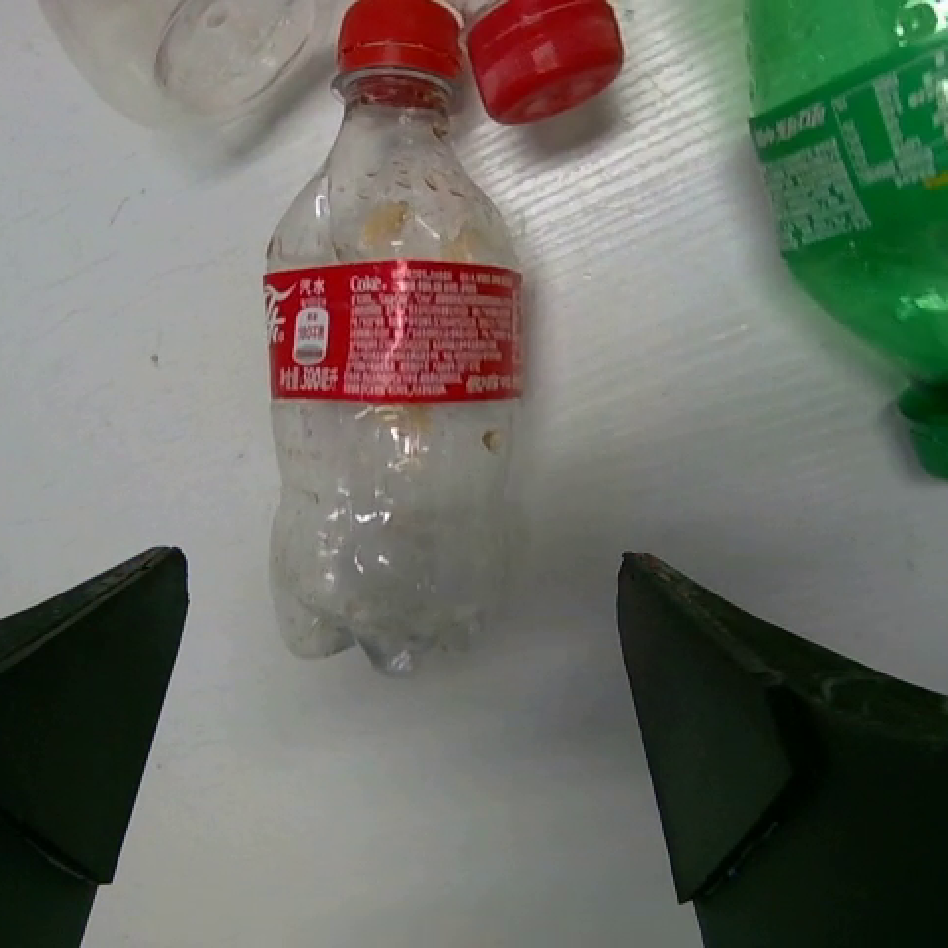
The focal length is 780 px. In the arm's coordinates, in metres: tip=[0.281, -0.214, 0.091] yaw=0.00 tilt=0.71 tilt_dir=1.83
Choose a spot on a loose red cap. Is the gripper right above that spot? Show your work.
Loose red cap: pixel (546, 48)
Where the gripper would land: (432, 526)
Error right in the picture ≈ 0.023 m
Error up in the picture ≈ 0.102 m
Picture right, in the arm's axes = (cos(yaw), sin(yaw)) = (cos(0.00), sin(0.00)) = (1.000, 0.000)
Picture up, in the arm's axes = (-sin(yaw), cos(yaw)) = (0.000, 1.000)
Move = error right × picture right + error up × picture up = 0.023 × (1.000, 0.000) + 0.102 × (0.000, 1.000) = (0.023, 0.102) m
Target = tip + move = (0.281, -0.214) + (0.023, 0.102) = (0.304, -0.112) m
Distance to move = √(0.023² + 0.102²) = 0.105 m
Lined up (within 0.02 m)? 0.105 ≥ 0.02, so no
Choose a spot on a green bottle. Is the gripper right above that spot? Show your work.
Green bottle: pixel (917, 220)
Where the gripper would land: (432, 526)
Error right in the picture ≈ 0.095 m
Error up in the picture ≈ 0.066 m
Picture right, in the arm's axes = (cos(yaw), sin(yaw)) = (cos(0.00), sin(0.00)) = (1.000, 0.000)
Picture up, in the arm's axes = (-sin(yaw), cos(yaw)) = (0.000, 1.000)
Move = error right × picture right + error up × picture up = 0.095 × (1.000, 0.000) + 0.066 × (0.000, 1.000) = (0.095, 0.066) m
Target = tip + move = (0.281, -0.214) + (0.095, 0.066) = (0.376, -0.148) m
Distance to move = √(0.095² + 0.066²) = 0.116 m
Lined up (within 0.02 m)? 0.116 ≥ 0.02, so no
